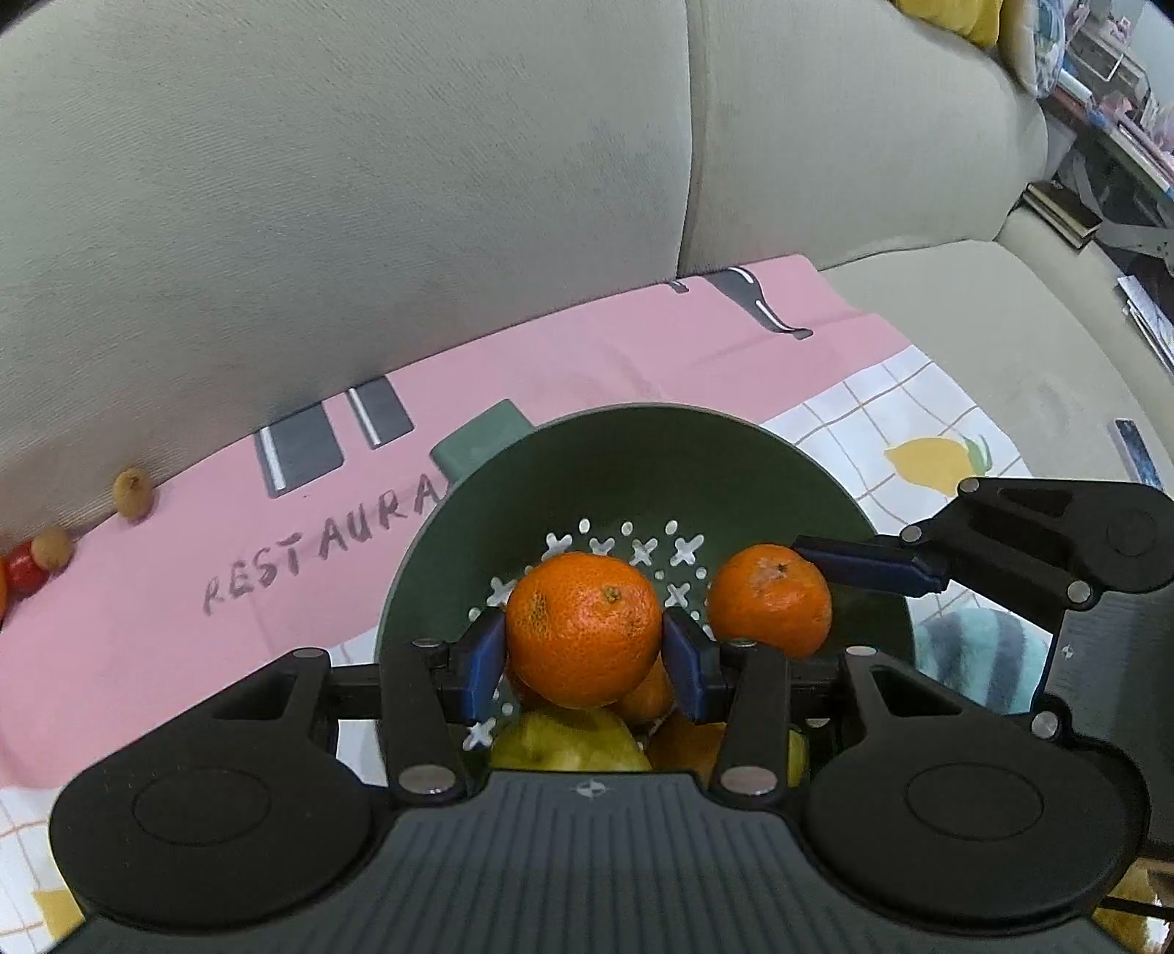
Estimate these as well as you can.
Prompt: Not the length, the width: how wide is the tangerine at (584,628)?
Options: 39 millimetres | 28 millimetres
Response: 39 millimetres

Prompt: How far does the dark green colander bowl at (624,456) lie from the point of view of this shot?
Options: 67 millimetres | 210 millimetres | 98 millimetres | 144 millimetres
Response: 210 millimetres

